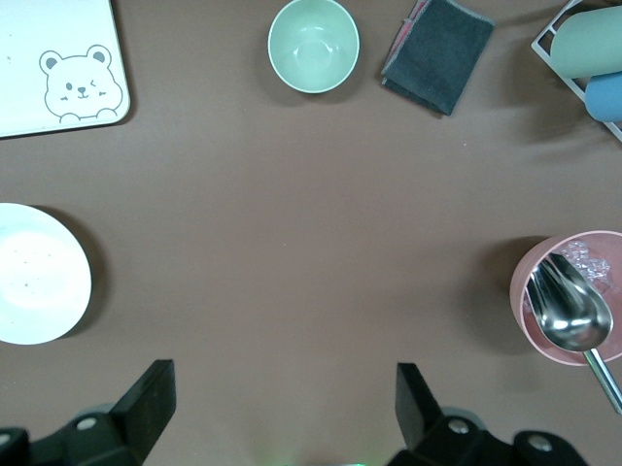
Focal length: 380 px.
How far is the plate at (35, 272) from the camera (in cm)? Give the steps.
Real size ≈ 20.8 cm
Opposite edges: (46, 213), (46, 342)
Size in pixels = 342 - 213 = 129 px
Distance = focal length × real size / size in pixels = 380 × 20.8 / 129 = 61.3 cm
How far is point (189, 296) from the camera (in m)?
0.613
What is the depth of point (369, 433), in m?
0.660
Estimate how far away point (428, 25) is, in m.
0.520
